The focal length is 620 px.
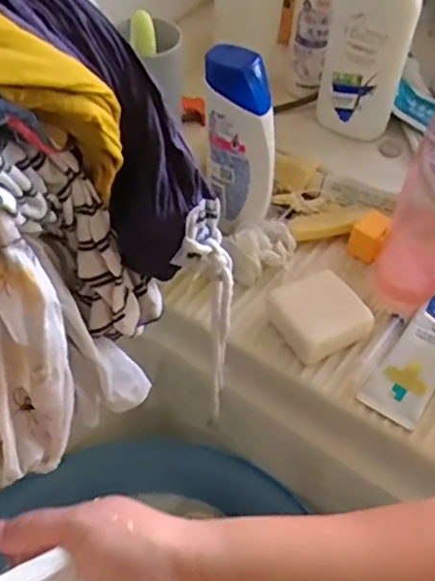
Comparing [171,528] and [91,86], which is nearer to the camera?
[91,86]

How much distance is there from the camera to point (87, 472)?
0.61 meters

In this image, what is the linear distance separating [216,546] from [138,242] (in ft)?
0.52

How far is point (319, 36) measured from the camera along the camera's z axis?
0.63 metres

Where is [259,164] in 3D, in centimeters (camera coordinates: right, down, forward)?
(3.5, -10.3, 52.0)

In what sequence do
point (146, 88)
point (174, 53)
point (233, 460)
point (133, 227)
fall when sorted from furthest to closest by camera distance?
1. point (233, 460)
2. point (174, 53)
3. point (133, 227)
4. point (146, 88)

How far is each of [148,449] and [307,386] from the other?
0.686 ft

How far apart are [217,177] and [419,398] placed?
0.25 meters

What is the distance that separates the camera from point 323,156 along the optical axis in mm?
676

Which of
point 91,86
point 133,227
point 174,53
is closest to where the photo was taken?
point 91,86

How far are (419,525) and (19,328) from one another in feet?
0.70

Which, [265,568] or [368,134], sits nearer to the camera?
[265,568]

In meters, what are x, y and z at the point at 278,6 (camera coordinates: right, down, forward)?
(0.063, -0.288, 0.655)

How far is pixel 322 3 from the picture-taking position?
2.005 ft

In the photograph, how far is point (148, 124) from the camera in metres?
0.29

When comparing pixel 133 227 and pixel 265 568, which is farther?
pixel 133 227

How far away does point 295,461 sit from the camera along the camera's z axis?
21.15 inches

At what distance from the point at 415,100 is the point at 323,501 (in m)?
0.42

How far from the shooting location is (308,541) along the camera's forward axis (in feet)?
0.96

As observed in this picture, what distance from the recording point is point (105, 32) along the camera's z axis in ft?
0.87

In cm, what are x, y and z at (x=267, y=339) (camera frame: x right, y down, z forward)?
(4.2, 4.1, 50.8)

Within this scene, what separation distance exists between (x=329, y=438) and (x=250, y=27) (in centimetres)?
42.8

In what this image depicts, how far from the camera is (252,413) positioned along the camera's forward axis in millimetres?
535
